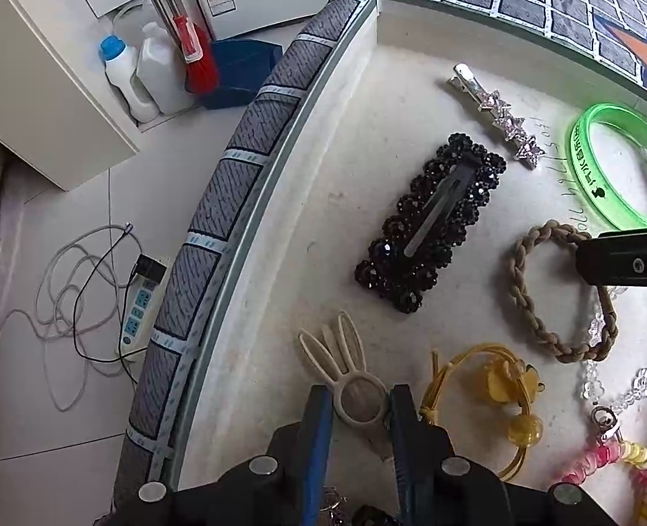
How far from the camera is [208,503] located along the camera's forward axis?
6.5cm

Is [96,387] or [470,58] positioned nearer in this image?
[470,58]

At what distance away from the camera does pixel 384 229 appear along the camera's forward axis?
13.7cm

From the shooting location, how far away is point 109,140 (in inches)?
30.91

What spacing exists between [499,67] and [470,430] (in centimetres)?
17.9

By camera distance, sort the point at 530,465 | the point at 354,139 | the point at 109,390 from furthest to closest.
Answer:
the point at 109,390, the point at 354,139, the point at 530,465

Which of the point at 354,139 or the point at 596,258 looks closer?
the point at 596,258

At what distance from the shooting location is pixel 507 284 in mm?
131

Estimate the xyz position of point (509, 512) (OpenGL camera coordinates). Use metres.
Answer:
(0.035, -0.047, -0.051)

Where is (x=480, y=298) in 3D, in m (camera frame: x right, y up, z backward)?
(0.060, -0.013, -0.131)

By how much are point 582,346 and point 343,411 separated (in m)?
0.100

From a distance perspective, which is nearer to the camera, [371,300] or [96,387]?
[371,300]

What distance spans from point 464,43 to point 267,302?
16.2cm

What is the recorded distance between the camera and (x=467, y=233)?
0.431 ft

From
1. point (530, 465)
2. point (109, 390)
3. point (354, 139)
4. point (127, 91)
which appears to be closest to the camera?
point (530, 465)

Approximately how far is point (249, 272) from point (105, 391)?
0.801 metres

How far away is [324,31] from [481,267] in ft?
0.515

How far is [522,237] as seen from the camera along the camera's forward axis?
0.446 ft

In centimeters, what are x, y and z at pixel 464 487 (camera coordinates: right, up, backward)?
(2.9, -4.6, -6.1)

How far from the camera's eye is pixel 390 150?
15.5 centimetres

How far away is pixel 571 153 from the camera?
0.145 m

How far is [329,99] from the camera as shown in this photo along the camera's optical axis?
5.70 inches

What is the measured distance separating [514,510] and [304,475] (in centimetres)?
4.7
